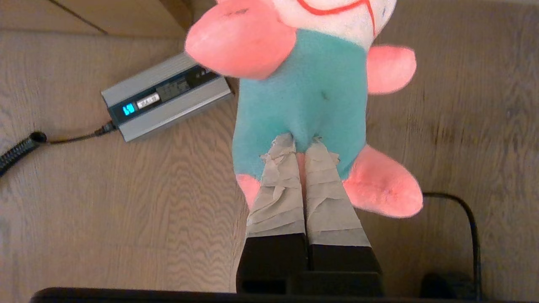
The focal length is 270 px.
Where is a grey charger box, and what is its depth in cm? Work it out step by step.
Location: (167, 93)
Opposite edges: (153, 66), (179, 121)
Size in pixels = sqrt((179 - 153)^2 + (121 - 66)^2) = 61 px
Actual size: about 10.9 cm
Distance from the camera = focal length * actual size / size in pixels = 270 * 10.9 / 61 = 48.2 cm
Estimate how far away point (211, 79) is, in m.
0.502
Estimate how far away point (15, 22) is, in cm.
48.4
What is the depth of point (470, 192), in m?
0.581
